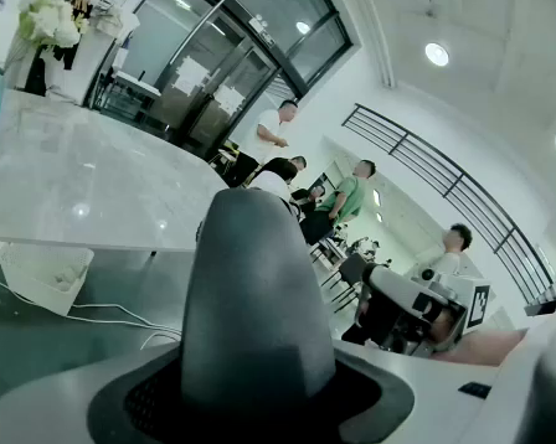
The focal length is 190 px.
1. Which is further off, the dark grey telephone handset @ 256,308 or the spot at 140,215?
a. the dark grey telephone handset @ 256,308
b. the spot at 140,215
b
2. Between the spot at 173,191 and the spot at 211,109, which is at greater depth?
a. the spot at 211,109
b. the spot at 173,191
a
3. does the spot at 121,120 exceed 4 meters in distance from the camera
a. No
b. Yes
a
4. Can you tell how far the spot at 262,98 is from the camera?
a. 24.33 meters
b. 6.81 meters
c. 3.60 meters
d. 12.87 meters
c
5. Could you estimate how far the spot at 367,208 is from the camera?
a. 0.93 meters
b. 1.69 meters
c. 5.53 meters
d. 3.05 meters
c
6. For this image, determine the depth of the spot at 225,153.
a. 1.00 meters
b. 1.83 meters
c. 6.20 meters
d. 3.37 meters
d
